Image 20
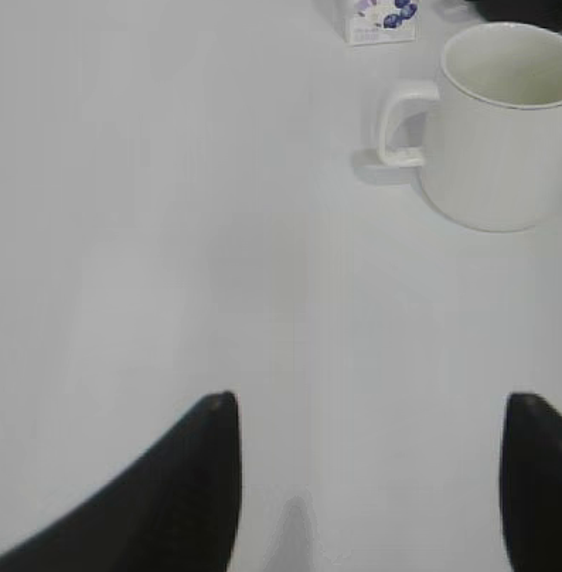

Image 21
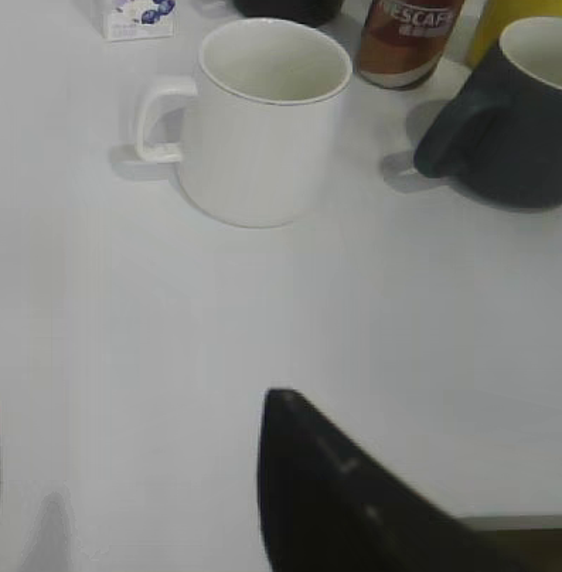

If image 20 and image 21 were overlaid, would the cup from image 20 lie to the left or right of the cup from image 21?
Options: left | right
right
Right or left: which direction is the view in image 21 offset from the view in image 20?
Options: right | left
right
